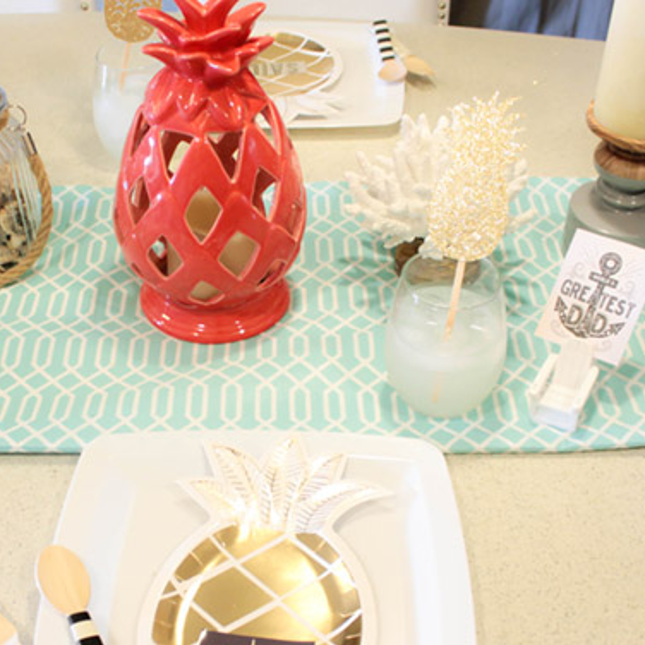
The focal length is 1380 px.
The 3D distance between the gold glitter pineapple pick at pixel (472, 189) and the glass of lemonade at pixel (440, 352) comes to 5.4 in.
From the viewpoint of this photo, the gold glitter pineapple pick at pixel (472, 189) is 39.0 in away.
The real-world distance between the surface at (544, 565) and the surface at (196, 544) is approximately 10.0 in.
In camera coordinates, the glass of lemonade at pixel (440, 352) has a depth of 41.8 in.
The distance between the lens and the surface at (544, 565) is 39.6 in.
The real-world distance between the surface at (119, 563) and the surface at (180, 554) is approximately 1.9 in.
The image puts the surface at (119, 563) at a depth of 39.4 in.
By my estimate, the surface at (180, 554) is 39.0 in from the camera.
